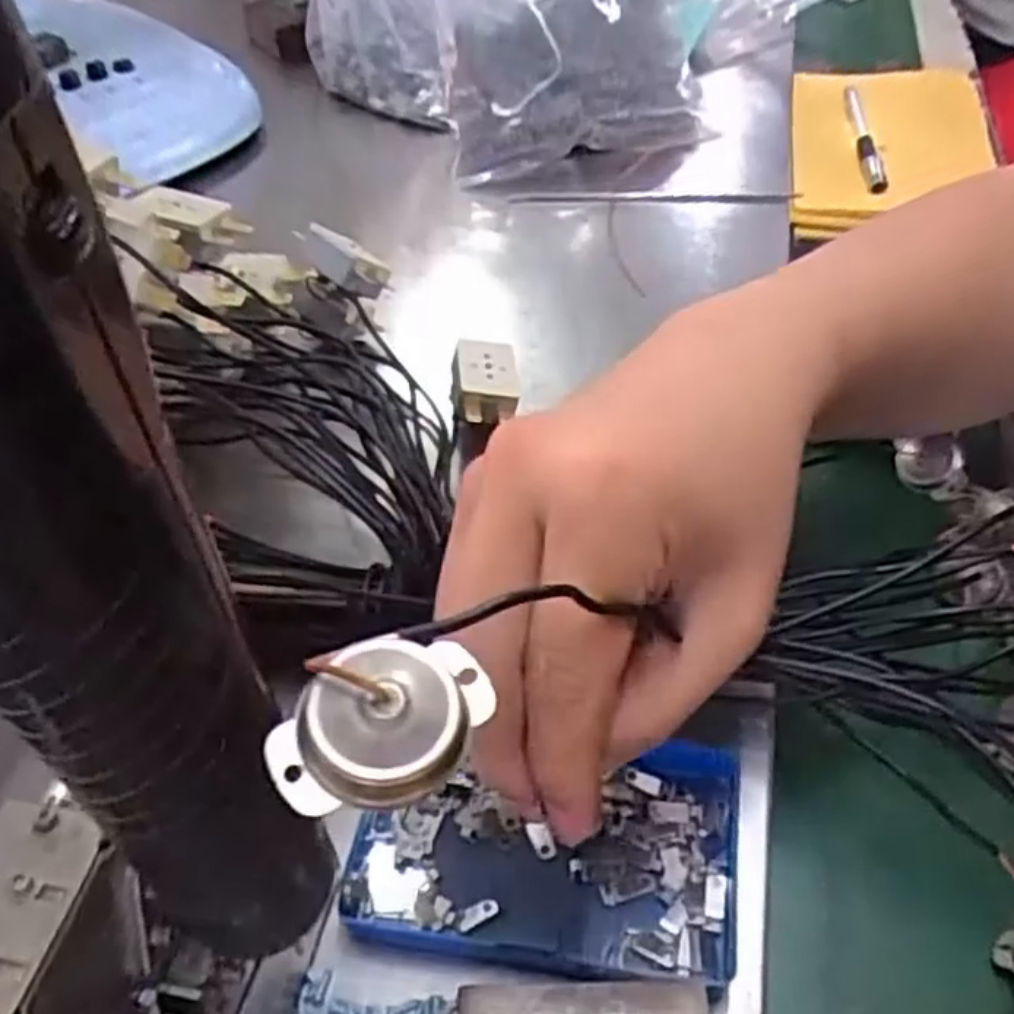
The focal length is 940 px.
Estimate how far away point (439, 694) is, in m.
0.14
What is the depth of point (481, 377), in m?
0.41
